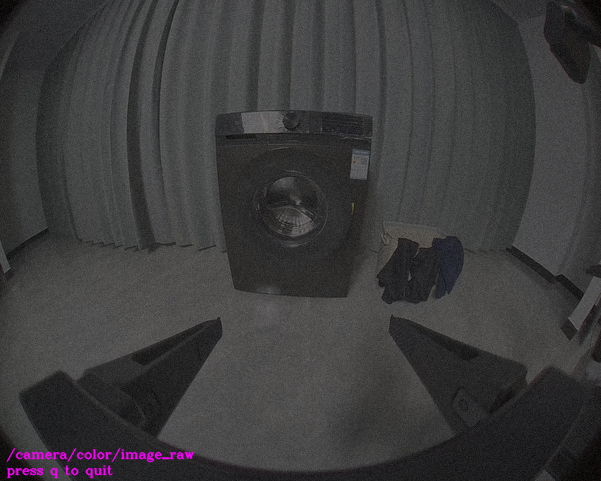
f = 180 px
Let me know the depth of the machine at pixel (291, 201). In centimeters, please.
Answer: ~74.7 centimetres
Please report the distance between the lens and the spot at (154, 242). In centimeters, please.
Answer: ~124.6 centimetres
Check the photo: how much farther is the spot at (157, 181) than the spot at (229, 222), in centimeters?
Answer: ~31.4 centimetres
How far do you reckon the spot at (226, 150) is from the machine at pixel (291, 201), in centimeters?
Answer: ~33.5 centimetres
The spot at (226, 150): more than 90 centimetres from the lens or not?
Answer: No
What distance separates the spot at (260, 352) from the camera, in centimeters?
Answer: ~62.5 centimetres
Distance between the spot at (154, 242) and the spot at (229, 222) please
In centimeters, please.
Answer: ~105.6 centimetres
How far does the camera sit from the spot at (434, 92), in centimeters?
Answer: ~81.5 centimetres
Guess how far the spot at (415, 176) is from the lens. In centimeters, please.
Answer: ~105.6 centimetres
